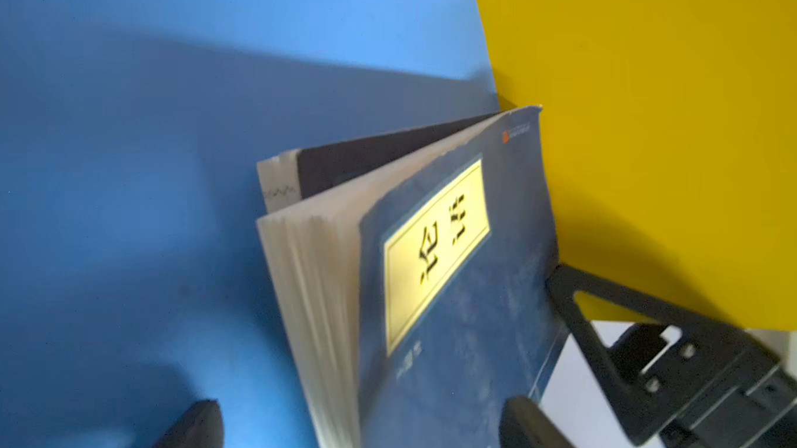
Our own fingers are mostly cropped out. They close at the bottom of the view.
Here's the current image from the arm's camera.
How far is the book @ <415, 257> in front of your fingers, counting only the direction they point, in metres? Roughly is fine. 0.03 metres
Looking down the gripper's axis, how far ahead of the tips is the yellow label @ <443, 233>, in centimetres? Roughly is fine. 4 centimetres
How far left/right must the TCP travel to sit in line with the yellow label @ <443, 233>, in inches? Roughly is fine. right by 1 inch
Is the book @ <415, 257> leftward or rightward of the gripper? right
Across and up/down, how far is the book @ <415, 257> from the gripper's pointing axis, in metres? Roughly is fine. right by 0.02 metres and up by 0.03 metres
